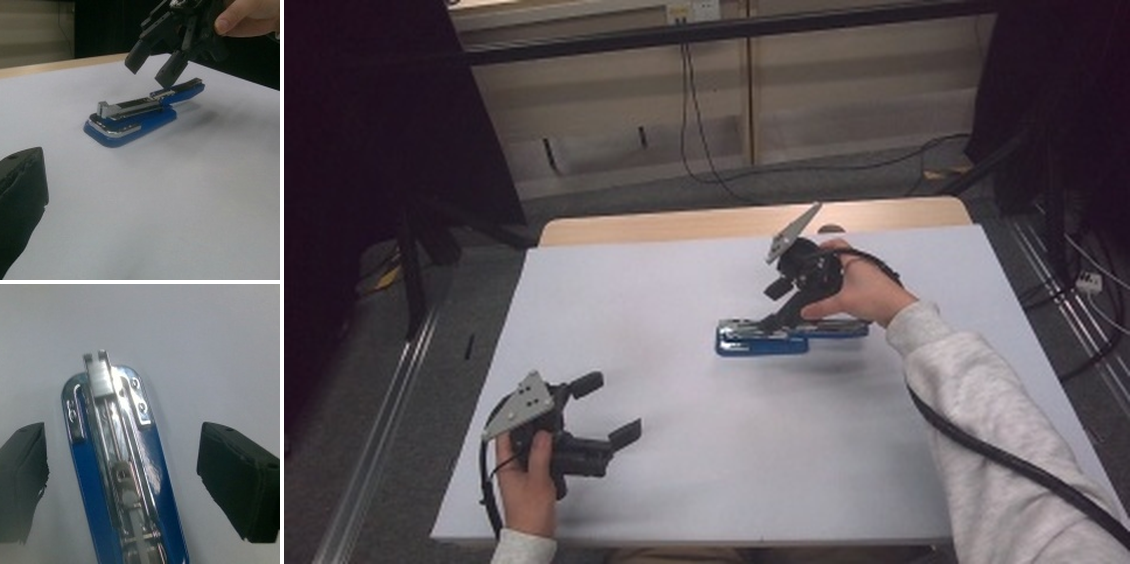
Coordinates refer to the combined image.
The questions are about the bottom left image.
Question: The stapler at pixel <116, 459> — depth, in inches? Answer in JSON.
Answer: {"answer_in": 5.3}

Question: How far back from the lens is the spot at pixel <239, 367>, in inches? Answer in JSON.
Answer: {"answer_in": 7.4}

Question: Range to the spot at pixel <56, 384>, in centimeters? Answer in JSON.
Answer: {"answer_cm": 17.9}

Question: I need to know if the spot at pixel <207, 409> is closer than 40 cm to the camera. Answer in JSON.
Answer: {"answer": true}

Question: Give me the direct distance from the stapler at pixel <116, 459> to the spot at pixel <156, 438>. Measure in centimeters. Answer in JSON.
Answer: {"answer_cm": 3.2}

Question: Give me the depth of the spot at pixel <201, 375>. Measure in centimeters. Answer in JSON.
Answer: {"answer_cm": 18.6}

